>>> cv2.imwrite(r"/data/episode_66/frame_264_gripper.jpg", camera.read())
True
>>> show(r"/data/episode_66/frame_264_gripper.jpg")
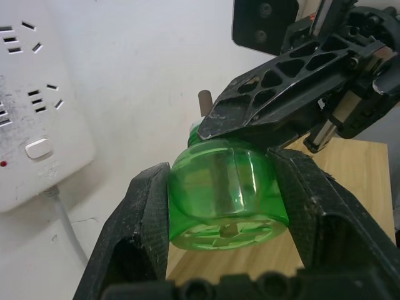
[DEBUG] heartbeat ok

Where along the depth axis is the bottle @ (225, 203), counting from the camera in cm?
8.5

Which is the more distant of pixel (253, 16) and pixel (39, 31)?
pixel (39, 31)

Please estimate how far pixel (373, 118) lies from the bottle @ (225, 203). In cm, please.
8.8

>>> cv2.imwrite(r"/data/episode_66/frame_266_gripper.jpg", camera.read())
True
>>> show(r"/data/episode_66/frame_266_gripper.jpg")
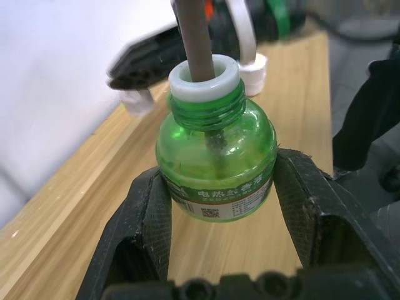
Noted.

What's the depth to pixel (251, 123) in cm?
8.1

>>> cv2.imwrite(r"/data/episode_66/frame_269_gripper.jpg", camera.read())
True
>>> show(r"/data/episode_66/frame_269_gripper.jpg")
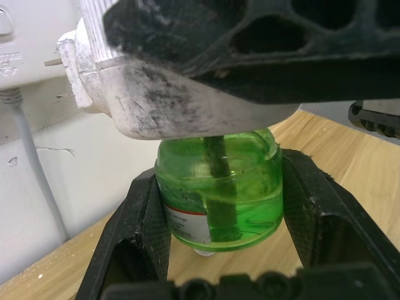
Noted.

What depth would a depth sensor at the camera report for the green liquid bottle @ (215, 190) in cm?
7.1

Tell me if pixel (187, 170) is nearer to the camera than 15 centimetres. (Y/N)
Y

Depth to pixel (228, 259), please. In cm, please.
22.3

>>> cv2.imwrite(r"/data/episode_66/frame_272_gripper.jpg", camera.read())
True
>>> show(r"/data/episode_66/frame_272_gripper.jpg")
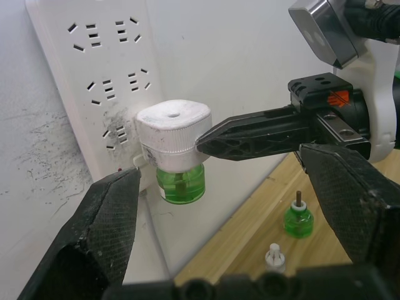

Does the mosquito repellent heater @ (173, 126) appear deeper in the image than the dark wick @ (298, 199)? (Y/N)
N

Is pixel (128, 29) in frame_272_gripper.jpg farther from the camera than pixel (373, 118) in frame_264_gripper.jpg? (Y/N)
Y

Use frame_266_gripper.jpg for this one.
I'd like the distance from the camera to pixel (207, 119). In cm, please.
7.2

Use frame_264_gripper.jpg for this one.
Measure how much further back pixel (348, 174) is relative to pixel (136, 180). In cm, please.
35.4

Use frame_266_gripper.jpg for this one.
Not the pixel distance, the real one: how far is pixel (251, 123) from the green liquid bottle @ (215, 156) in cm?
1.7

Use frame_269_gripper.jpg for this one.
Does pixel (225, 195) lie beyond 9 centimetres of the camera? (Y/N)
N

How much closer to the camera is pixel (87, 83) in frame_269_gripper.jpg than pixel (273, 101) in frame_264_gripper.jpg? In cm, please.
2.9

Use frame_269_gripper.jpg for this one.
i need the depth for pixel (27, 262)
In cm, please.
22.2

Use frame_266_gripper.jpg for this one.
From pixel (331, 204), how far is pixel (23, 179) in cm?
29.0

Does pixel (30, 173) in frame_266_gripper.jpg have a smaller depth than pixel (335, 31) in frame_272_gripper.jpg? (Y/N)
N

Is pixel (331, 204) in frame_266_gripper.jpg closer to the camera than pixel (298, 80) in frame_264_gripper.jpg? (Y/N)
Y

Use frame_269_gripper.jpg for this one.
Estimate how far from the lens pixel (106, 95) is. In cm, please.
6.1

